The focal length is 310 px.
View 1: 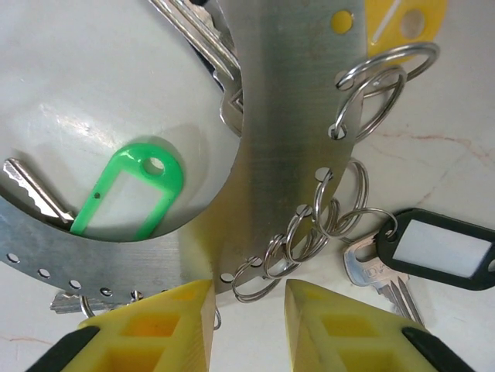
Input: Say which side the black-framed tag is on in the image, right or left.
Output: right
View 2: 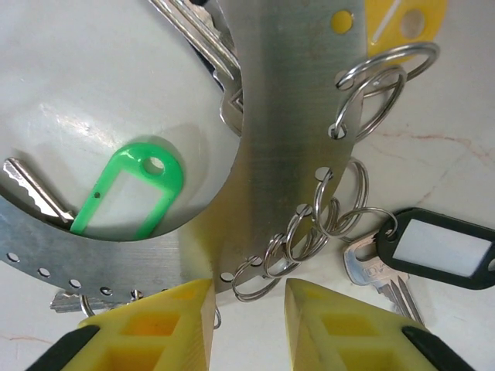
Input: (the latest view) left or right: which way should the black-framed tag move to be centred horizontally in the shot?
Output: left
